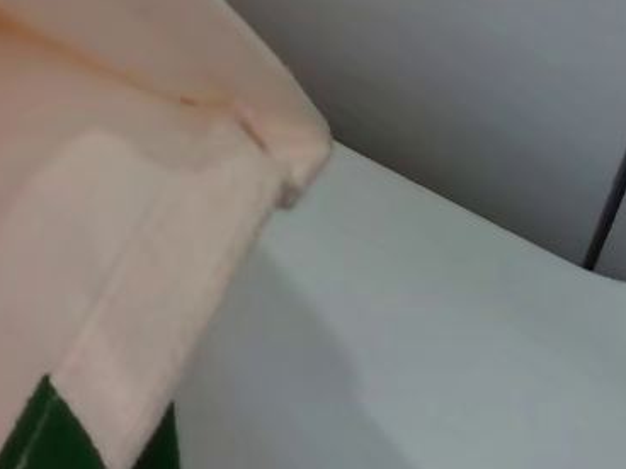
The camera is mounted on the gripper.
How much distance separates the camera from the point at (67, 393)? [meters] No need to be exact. Approximately 0.21 m.
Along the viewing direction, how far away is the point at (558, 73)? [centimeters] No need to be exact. I'd estimate 31 cm.
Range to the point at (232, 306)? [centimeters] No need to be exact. Somewhere near 30 cm.
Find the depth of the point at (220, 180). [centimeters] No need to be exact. The point at (220, 180) sits about 19 cm away.
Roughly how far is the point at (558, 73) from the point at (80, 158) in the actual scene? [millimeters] Best guess: 152 mm.
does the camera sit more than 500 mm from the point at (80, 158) no
